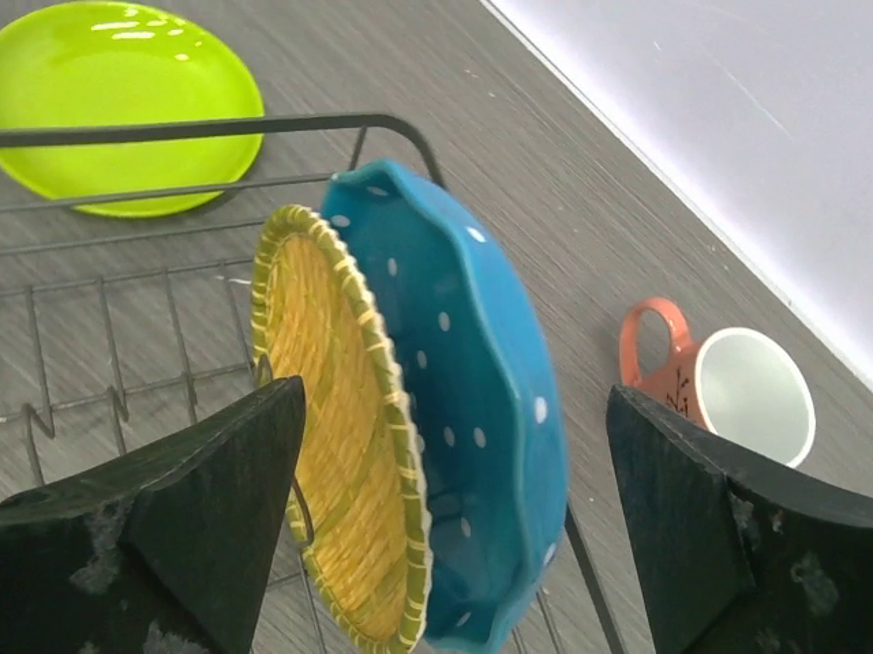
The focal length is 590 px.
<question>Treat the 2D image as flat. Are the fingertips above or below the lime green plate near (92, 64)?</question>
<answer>below</answer>
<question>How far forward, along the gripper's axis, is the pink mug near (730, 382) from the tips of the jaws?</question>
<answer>about 0.123 meters</answer>
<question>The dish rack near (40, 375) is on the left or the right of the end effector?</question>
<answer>left</answer>
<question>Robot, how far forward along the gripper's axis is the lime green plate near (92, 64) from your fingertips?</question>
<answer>about 0.266 meters</answer>
